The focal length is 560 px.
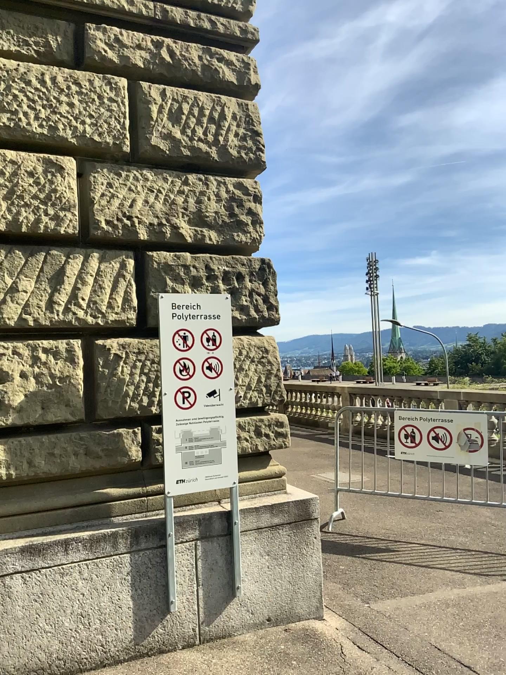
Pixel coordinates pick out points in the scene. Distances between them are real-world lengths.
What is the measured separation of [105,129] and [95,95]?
19 cm

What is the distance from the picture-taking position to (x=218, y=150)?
350 cm

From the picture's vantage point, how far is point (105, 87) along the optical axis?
10.6ft

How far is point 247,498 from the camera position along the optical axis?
3379 mm

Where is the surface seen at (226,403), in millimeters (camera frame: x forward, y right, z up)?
(3186, -143, -415)

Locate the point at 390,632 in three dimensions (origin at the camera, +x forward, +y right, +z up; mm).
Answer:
(3227, 792, -1735)

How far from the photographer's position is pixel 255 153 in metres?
3.59

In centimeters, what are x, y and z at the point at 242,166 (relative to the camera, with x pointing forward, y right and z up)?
(357, -6, 104)

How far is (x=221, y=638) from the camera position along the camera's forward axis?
10.4 feet

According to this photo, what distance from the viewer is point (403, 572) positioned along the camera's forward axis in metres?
4.11

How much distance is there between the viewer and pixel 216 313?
320 centimetres

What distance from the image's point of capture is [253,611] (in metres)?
3.23

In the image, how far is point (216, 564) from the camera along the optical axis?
3.13 metres

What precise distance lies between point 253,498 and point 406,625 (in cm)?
116

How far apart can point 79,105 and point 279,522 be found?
105 inches
